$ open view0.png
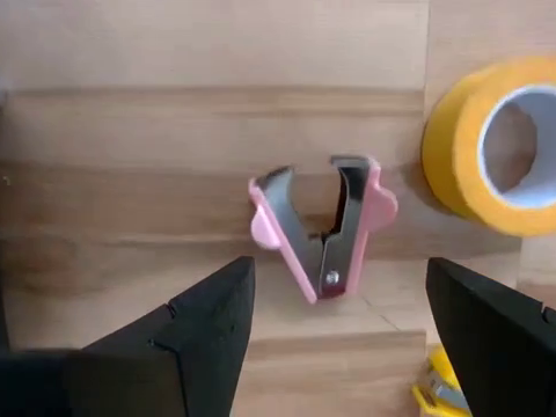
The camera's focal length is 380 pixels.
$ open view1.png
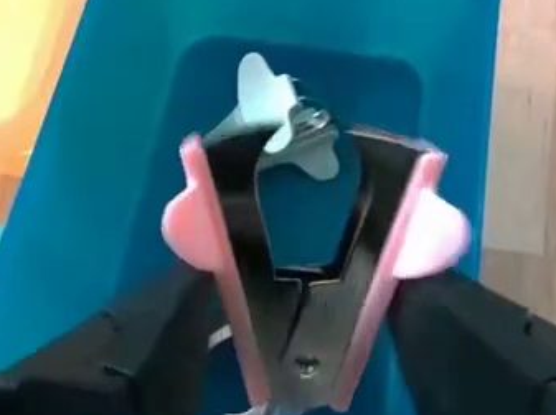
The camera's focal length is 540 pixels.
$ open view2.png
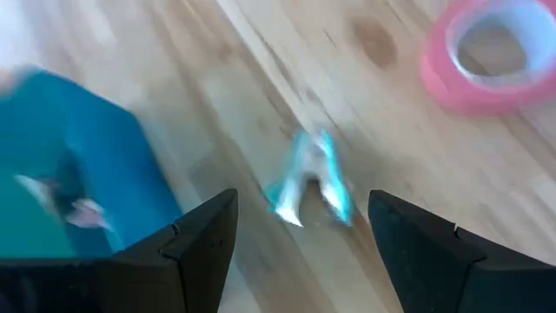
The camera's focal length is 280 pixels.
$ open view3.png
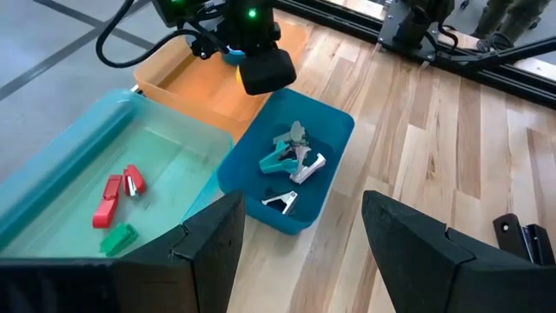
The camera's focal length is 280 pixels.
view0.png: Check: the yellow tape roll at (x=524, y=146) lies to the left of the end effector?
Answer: no
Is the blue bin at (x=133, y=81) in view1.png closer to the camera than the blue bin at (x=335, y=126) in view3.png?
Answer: yes
